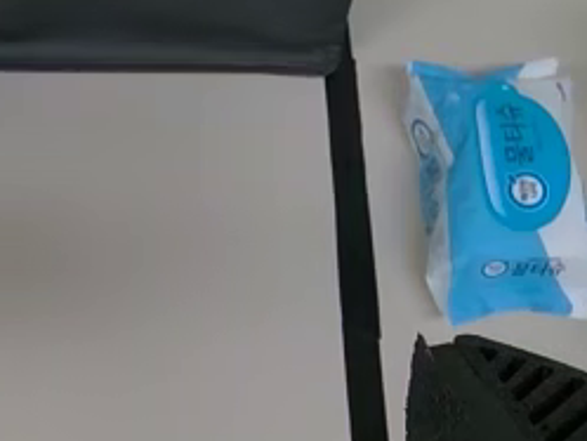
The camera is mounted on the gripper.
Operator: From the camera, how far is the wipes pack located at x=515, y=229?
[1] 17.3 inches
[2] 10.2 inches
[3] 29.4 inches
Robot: 1
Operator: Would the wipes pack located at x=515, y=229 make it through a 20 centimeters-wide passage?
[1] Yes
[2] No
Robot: 1
